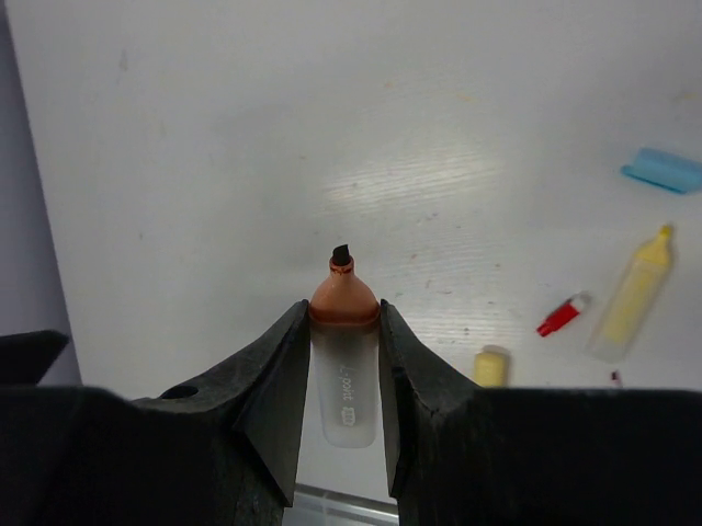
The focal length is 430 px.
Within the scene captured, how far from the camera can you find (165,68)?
0.496m

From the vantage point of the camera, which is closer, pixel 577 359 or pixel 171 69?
pixel 577 359

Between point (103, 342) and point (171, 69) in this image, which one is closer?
point (171, 69)

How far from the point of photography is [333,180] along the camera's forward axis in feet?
1.345

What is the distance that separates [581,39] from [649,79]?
0.173ft

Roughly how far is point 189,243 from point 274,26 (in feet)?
0.860

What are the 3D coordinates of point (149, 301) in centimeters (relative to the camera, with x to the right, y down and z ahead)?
(-28.1, 5.5, 57.4)

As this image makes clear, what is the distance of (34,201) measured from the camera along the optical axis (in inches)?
27.07

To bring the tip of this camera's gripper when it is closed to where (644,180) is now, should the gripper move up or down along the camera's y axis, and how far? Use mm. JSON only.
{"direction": "up", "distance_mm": 71}

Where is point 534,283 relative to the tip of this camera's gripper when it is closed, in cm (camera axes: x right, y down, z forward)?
(14.2, -0.1, 18.8)

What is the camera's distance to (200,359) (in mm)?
543

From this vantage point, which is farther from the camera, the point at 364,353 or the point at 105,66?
the point at 105,66

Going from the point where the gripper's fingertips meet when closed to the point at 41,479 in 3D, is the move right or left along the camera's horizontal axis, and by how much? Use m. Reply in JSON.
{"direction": "left", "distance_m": 0.018}

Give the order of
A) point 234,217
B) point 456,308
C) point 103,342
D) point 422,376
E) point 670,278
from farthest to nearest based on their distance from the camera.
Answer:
point 103,342 → point 234,217 → point 456,308 → point 670,278 → point 422,376

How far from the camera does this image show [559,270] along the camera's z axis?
32.7cm

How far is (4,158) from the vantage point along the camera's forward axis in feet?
2.165

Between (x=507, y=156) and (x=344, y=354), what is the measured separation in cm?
25.0

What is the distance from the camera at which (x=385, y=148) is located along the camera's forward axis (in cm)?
38.0

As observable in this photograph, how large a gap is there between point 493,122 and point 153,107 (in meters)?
0.403

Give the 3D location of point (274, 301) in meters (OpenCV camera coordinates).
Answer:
(-0.092, 0.045, 0.468)

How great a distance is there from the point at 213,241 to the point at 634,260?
414 mm

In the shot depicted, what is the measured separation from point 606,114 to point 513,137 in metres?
0.062

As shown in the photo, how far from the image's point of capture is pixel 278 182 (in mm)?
442

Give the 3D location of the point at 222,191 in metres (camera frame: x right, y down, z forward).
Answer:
(-0.154, -0.078, 0.481)

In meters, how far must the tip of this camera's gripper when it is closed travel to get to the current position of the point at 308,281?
0.297

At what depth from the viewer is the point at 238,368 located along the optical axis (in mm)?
89

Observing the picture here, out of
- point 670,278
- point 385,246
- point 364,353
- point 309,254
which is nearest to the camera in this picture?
point 364,353
